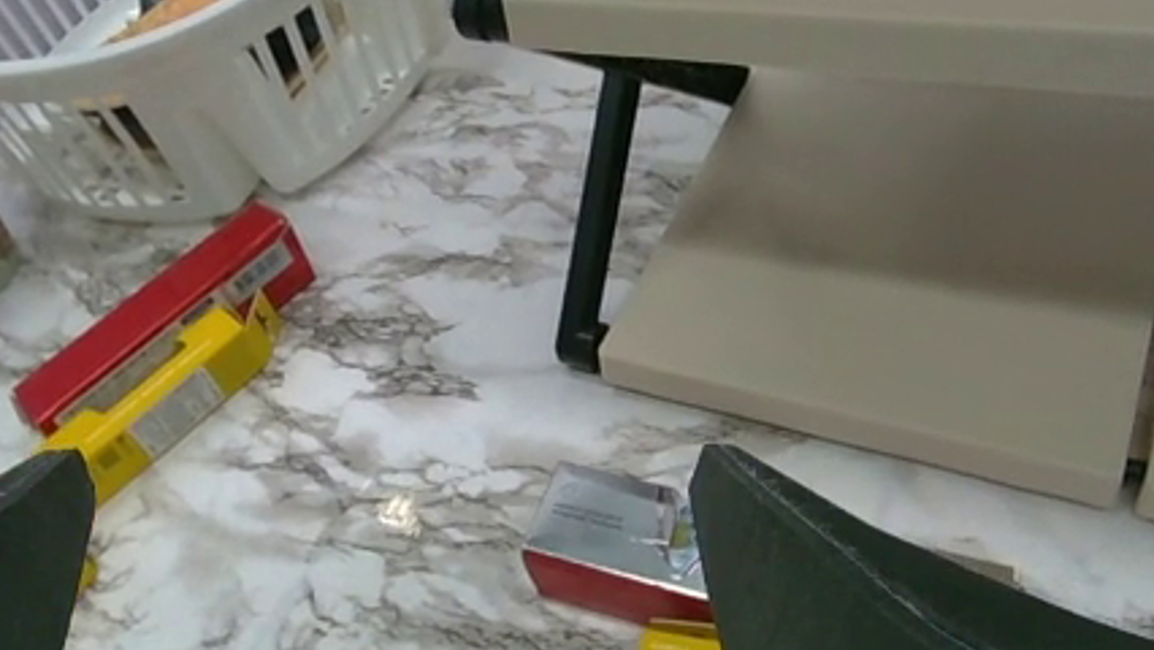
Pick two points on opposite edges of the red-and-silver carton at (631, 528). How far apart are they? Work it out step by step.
Physical span ≈ 6.1 cm
Edges: (608, 616), (644, 480)
Apparent span = √((644 - 608)² + (616 - 480)²) = 141 px
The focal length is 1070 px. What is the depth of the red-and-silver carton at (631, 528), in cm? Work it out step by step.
Depth = focal length × physical span / apparent span = 1070 × 6.1 / 141 = 46.3 cm
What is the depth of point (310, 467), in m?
0.574
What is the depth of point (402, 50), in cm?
74.2
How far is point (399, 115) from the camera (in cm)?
76.5
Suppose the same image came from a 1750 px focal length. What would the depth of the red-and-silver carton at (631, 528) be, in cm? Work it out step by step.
Depth = focal length × physical span / apparent span = 1750 × 6.1 / 141 = 75.7 cm
